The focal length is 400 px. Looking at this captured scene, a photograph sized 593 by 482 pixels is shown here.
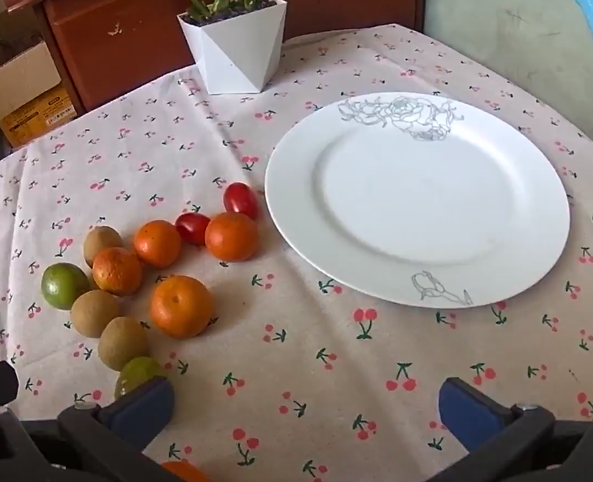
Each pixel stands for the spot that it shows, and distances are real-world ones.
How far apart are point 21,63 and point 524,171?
58.5 centimetres

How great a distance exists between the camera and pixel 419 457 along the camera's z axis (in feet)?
0.526

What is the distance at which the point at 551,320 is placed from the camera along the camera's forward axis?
0.196 m

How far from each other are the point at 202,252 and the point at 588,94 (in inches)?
14.94

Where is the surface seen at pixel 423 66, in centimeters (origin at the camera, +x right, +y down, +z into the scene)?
(13.1, -18.6, 38.8)

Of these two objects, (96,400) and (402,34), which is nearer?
(96,400)

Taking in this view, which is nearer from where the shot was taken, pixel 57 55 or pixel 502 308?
pixel 502 308

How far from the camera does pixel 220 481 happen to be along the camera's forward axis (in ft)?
0.526

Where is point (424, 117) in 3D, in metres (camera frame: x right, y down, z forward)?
(0.101, -0.100, 0.305)

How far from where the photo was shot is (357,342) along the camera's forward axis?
20.1 centimetres

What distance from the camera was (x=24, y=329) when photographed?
8.68 inches

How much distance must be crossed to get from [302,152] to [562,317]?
0.202 metres

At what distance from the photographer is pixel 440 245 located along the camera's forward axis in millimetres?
230

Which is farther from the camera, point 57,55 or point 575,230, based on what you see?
point 57,55

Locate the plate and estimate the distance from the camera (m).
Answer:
(520, 240), 0.222 m

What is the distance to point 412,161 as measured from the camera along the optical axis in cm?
28.0

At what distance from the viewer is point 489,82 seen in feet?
1.176

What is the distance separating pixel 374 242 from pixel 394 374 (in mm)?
80

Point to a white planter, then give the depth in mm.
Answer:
(232, 50), 337 mm

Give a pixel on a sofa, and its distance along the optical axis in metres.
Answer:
[520,42], 0.362 metres
